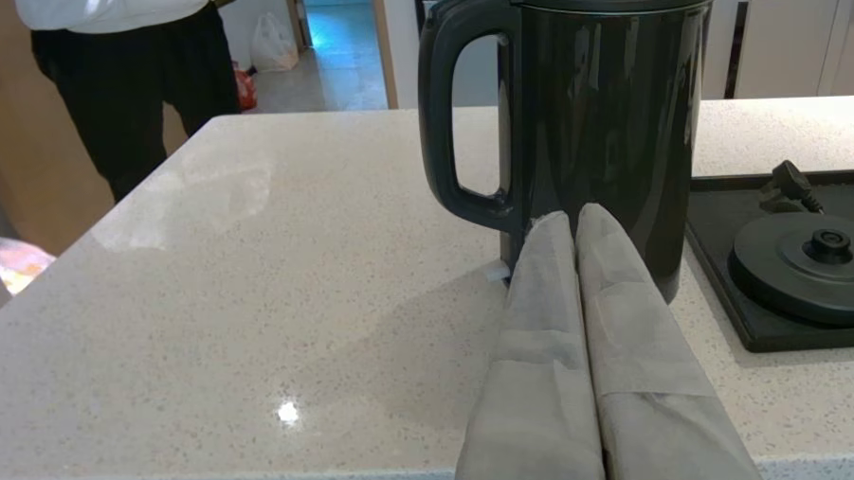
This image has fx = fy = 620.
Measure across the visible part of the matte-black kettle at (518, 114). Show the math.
Physical size: about 17.3 cm
Edges: (419, 103), (693, 136)
Apparent size = sqrt((693 - 419)^2 + (136 - 103)^2) = 276 px
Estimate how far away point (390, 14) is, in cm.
200.7
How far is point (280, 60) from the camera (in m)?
4.56
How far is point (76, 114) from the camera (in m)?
1.48
